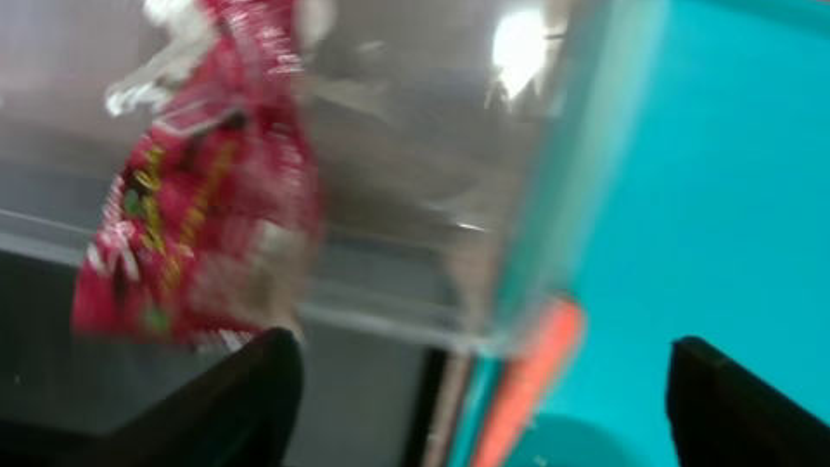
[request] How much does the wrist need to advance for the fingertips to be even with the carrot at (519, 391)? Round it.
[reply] About 14 centimetres
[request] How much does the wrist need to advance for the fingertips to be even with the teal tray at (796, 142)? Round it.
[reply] About 21 centimetres
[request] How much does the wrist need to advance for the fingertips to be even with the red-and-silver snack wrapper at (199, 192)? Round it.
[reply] About 10 centimetres
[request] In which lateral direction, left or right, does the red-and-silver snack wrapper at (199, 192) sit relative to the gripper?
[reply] Left
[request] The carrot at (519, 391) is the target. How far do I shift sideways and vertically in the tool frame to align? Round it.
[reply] Right by 2 centimetres, then down by 17 centimetres
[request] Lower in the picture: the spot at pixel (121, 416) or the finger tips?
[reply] The spot at pixel (121, 416)
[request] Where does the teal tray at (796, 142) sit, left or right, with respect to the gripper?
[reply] Right
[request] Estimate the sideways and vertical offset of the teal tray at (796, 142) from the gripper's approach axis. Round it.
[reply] Right by 17 centimetres, then down by 5 centimetres
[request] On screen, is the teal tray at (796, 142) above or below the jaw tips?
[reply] Above
